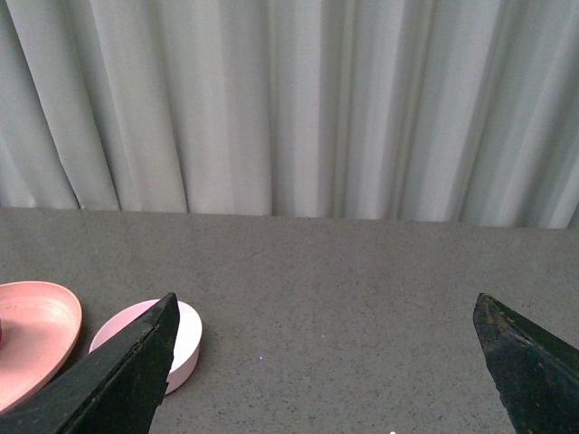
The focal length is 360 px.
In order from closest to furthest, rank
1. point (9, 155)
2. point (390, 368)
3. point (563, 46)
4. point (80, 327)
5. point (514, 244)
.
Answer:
point (390, 368), point (80, 327), point (563, 46), point (514, 244), point (9, 155)

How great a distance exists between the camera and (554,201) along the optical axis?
0.685 m

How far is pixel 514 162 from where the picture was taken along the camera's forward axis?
655mm

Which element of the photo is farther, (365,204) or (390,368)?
(365,204)

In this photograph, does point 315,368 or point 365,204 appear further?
point 365,204

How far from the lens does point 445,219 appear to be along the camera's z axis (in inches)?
28.63

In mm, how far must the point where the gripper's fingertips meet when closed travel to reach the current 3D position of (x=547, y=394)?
55

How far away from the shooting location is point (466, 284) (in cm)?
55.0

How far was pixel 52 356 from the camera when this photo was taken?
0.430m

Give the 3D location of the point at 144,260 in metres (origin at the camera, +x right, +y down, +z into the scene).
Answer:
(-0.246, 0.067, 0.606)

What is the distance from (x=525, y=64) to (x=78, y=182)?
84.2 centimetres

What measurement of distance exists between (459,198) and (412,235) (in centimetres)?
14.0

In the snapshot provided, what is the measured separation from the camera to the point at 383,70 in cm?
60.0

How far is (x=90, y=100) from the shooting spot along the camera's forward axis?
65.6 cm

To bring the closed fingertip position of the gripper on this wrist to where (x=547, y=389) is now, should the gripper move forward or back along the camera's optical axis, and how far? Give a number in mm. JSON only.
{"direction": "back", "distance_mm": 26}

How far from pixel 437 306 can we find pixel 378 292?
8.3 centimetres

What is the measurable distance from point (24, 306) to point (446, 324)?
58.2cm

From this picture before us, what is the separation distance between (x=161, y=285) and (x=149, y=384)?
0.500 metres

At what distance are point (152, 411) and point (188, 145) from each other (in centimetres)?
64.1

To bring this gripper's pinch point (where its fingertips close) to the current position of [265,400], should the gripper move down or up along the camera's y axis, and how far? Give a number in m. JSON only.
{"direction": "down", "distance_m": 0.171}

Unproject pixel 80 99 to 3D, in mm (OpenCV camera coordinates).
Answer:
(-373, -218, 634)

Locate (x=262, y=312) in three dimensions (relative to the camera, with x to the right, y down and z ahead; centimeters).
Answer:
(-3.7, 12.6, 49.9)

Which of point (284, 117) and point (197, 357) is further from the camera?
point (284, 117)

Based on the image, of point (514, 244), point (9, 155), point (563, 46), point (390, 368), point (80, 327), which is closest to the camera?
point (390, 368)

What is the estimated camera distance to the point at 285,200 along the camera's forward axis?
740 mm

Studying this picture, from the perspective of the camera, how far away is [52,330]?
1.532ft

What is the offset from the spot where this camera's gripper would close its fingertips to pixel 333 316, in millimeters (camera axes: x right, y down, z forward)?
(51, 108, 390)
